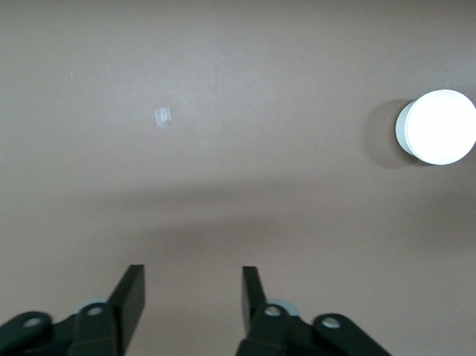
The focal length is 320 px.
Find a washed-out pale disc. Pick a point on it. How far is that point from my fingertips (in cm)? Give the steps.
Where the fingertips would meet: at (193, 282), depth: about 16.4 cm
Washed-out pale disc: at (437, 127), depth: about 54.2 cm
Ahead = object depth - fingertip depth = 54.2 - 16.4 = 37.8 cm
Right of the fingertips: about 39.2 cm
Down from the fingertips: about -11.8 cm
Straight-line distance = sqrt(ahead^2 + right^2 + down^2) = sqrt(37.8^2 + 39.2^2 + (-11.8)^2) = 55.7 cm
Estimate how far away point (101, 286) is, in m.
0.548
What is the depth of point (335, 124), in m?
0.548
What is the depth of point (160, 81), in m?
0.527
